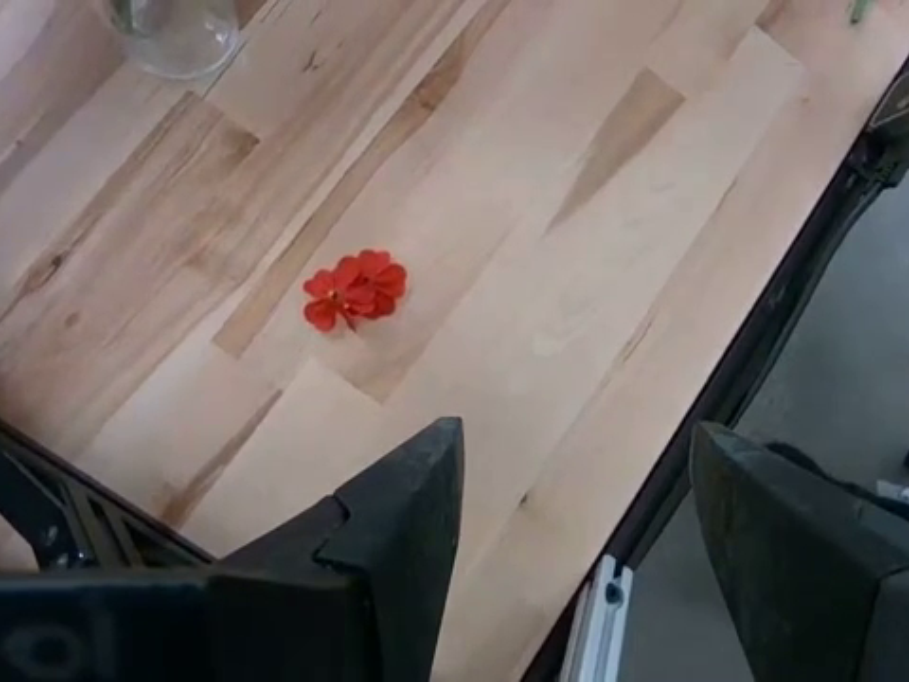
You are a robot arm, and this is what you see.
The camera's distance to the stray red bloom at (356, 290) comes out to 310mm.
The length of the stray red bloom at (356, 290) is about 54mm.
